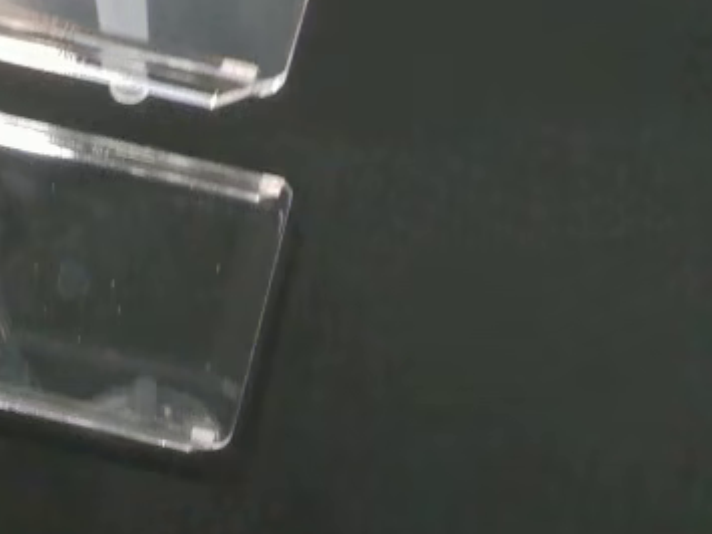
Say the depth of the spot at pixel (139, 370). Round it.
approximately 0.38 meters
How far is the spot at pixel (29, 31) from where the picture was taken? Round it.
approximately 0.21 meters
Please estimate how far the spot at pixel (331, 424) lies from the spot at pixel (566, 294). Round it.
approximately 0.09 meters
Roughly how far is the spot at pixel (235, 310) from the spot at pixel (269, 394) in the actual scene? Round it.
approximately 0.03 meters
